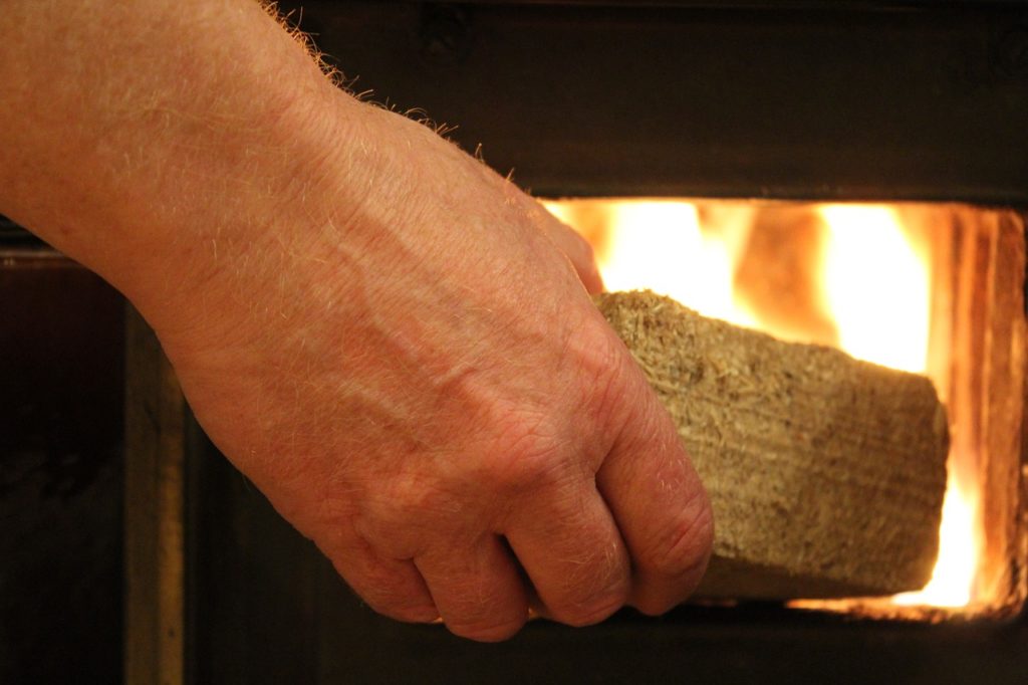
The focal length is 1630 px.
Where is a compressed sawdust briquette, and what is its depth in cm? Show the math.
Pixel: (797, 455)
Edges: (602, 294), (930, 575)
Size in pixels = √((930 − 602)² + (575 − 294)²) = 432 px
Real size ≈ 10.8 cm
Depth = focal length × real size / size in pixels = 1630 × 10.8 / 432 = 40.8 cm
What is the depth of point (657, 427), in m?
0.364
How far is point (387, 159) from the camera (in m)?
0.342
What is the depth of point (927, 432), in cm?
42.4
